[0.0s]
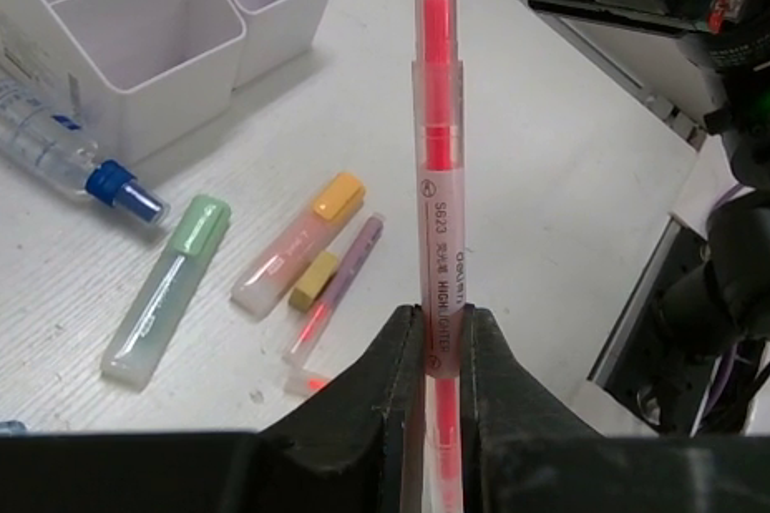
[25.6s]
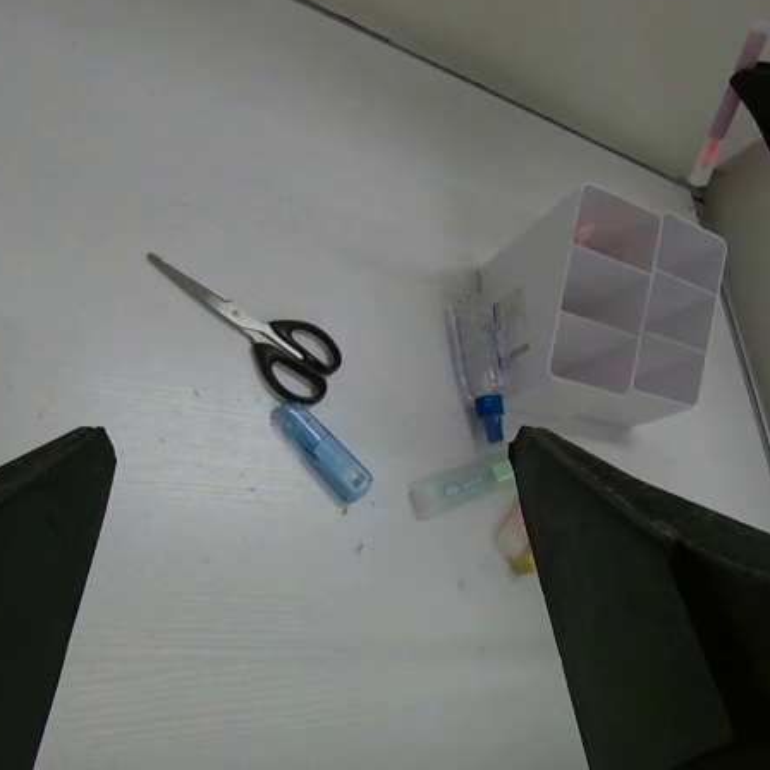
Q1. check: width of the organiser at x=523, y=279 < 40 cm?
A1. yep

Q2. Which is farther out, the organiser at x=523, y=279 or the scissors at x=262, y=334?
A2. the organiser

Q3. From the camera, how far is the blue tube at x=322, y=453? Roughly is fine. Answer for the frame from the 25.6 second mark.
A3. 46 cm

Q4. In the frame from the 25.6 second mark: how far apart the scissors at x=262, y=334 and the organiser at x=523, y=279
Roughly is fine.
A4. 24 cm

